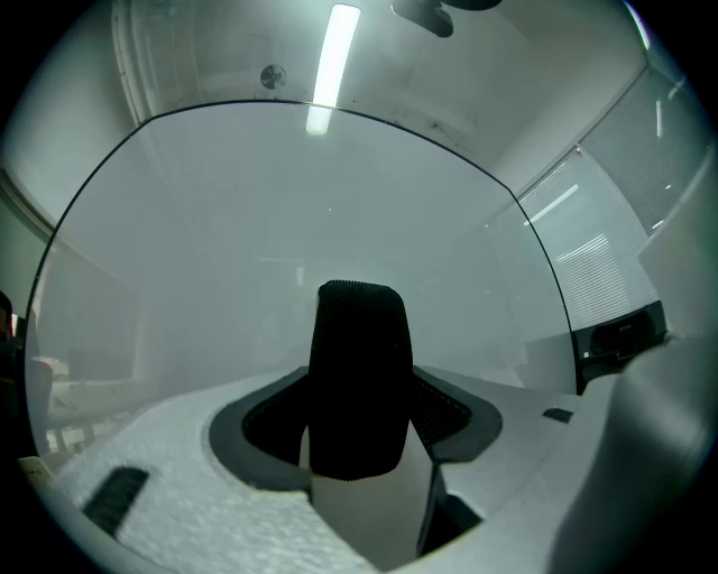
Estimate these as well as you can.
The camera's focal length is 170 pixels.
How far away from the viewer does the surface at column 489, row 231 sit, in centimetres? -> Maybe 24.2 cm.
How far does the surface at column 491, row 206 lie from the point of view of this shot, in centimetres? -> The camera is 30.1 cm from the surface at column 491, row 206.
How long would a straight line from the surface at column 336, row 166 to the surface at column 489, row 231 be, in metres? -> Somewhere around 0.265 m.
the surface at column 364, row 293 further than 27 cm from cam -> No
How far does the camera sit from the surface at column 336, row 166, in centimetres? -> 17.4 cm.
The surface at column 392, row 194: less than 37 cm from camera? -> Yes
